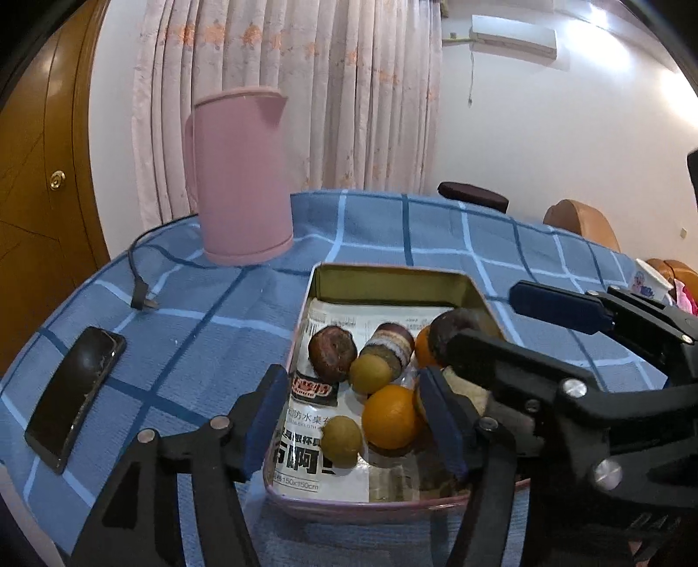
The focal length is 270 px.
For point [251, 339] and point [497, 264], whose distance to the camera is larger? -> point [497, 264]
What distance is point [429, 103] from the camera at, in cm? -> ~180cm
Point [528, 147]: less than 300cm from camera? Write 1 for yes and 0 for no. -> 1
What distance separates point [543, 275] from the camera, in cm? -> ~36cm
Guess how far point [491, 201] is from the lens. (Unit: cm) -> ~179cm
How far from the camera would you say point [525, 193] is, in cm? -> ~201cm
What's the 3D distance point [497, 264] to point [543, 275], in cm? -> ~9cm
